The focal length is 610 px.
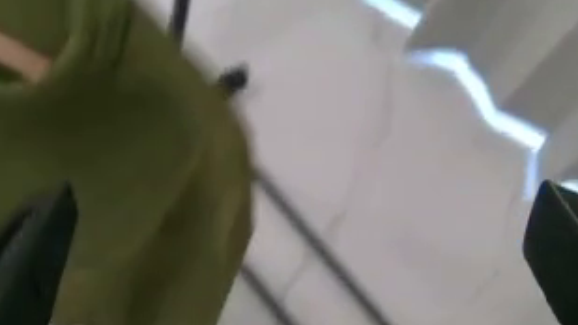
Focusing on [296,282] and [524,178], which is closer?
[296,282]

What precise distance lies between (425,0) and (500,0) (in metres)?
0.19

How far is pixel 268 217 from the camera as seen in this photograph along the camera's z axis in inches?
44.73

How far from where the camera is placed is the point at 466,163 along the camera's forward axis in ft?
4.35

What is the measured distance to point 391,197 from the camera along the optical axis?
48.57 inches

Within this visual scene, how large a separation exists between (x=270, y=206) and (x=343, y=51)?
1.440ft

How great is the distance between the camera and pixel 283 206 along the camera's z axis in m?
1.15

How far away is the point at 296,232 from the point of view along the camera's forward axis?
1.13 meters

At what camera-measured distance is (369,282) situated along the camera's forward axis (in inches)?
44.19

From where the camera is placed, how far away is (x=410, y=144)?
51.64 inches

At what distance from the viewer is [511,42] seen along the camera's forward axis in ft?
4.35

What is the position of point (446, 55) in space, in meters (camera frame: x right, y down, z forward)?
(0.360, -0.245, 1.439)

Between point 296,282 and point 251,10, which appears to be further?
point 251,10

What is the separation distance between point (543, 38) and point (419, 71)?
269 millimetres

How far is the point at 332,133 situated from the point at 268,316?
42.1cm

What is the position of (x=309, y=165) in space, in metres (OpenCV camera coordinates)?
(0.040, 0.007, 1.214)

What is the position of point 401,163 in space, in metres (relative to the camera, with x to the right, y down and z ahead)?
(0.232, 0.004, 1.280)

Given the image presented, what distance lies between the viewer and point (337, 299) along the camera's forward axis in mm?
1088

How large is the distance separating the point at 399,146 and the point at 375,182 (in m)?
0.11

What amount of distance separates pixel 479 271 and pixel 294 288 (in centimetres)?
39.0
